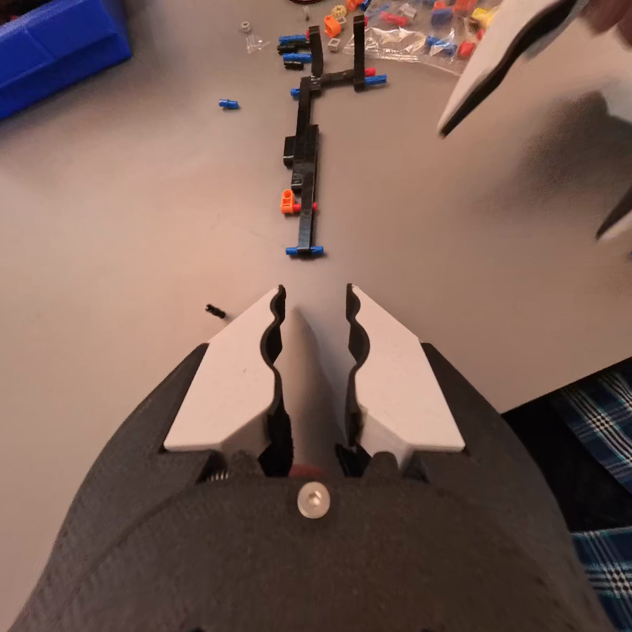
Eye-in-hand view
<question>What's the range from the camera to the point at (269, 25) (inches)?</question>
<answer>9.4</answer>
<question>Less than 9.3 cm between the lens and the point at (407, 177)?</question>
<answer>No.</answer>
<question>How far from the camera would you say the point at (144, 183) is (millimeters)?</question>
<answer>215</answer>
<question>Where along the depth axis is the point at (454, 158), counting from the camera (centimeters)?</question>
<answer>17.2</answer>
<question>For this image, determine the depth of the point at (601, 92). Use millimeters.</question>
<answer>165</answer>
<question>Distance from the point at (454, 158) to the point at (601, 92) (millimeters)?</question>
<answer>96</answer>
